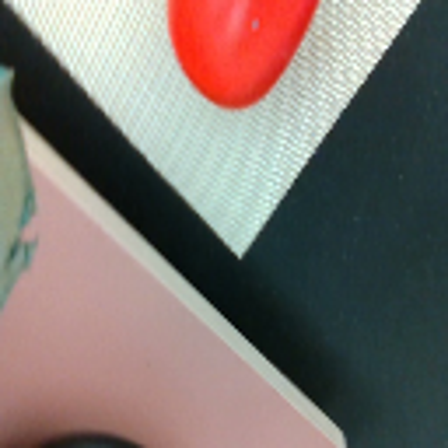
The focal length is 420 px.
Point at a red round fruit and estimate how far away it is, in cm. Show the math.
Pixel: (239, 43)
Edges: (176, 54), (292, 54)
Size in the image = 292 − 176 = 116 px
Actual size ≈ 3.8 cm
Distance = focal length × actual size / size in the image = 420 × 3.8 / 116 = 13.8 cm
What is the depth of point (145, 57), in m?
0.17
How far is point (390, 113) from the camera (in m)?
0.18
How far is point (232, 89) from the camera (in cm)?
14.2
